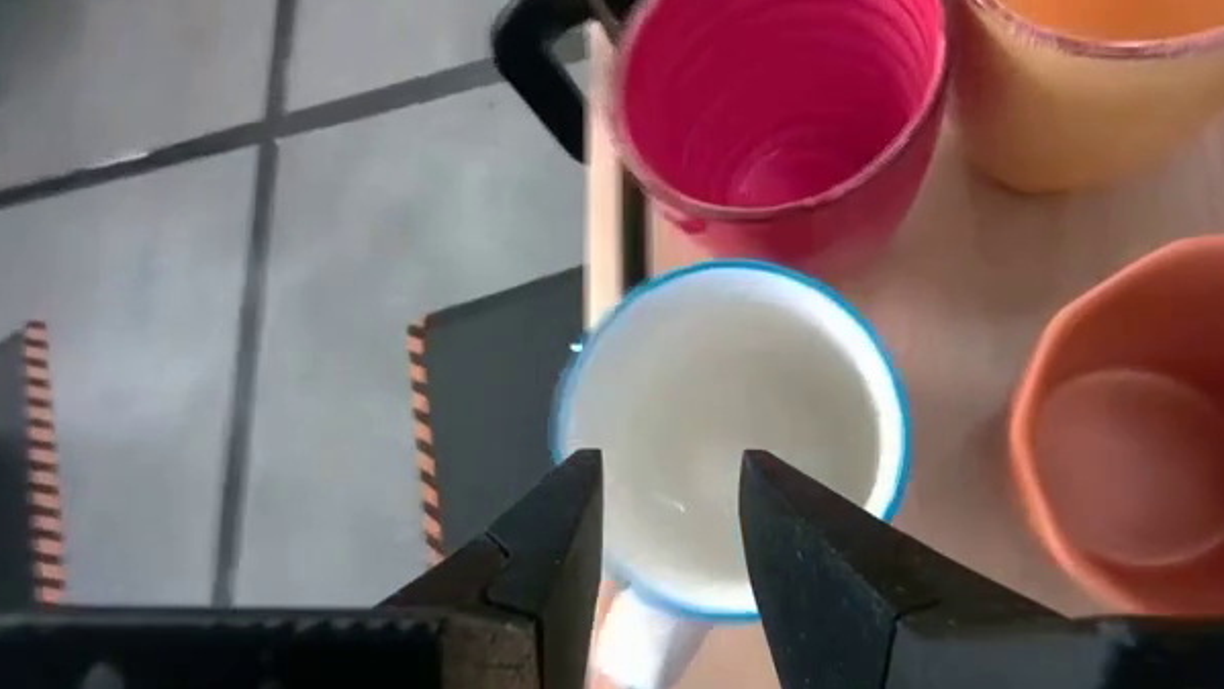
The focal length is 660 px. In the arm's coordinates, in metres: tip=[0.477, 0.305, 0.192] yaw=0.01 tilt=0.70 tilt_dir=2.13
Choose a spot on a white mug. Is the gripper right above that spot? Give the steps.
White mug: at (730, 362)
Going straight down, the gripper lands at: (812, 504)
Error right in the picture ≈ -0.001 m
Error up in the picture ≈ 0.029 m
Picture right, in the arm's axes = (cos(yaw), sin(yaw)) = (cos(0.01), sin(0.01)) = (1.000, 0.010)
Picture up, in the arm's axes = (-sin(yaw), cos(yaw)) = (-0.010, 1.000)
Move = error right × picture right + error up × picture up = -0.001 × (1.000, 0.010) + 0.029 × (-0.010, 1.000) = (-0.001, 0.029) m
Goal = tip + move = (0.477, 0.305) + (-0.001, 0.029) = (0.476, 0.334) m
Length of the move = √((-0.001)² + 0.029²) = 0.029 m
Lined up (within 0.02 m)? 0.029 ≥ 0.02, so no
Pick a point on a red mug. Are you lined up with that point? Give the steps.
Red mug: at (781, 84)
Going straight down, the gripper lands at: (812, 504)
Error right in the picture ≈ 0.008 m, after correcting for the viewing angle (in raw pixels, the point is left of the landing spot)
Error up in the picture ≈ 0.133 m
Picture right, in the arm's axes = (cos(yaw), sin(yaw)) = (cos(0.01), sin(0.01)) = (1.000, 0.010)
Picture up, in the arm's axes = (-sin(yaw), cos(yaw)) = (-0.010, 1.000)
Move = error right × picture right + error up × picture up = 0.008 × (1.000, 0.010) + 0.133 × (-0.010, 1.000) = (0.007, 0.133) m
Goal = tip + move = (0.477, 0.305) + (0.007, 0.133) = (0.484, 0.438) m
Length of the move = √(0.007² + 0.133²) = 0.133 m
Lined up (within 0.02 m)? 0.133 ≥ 0.02, so no
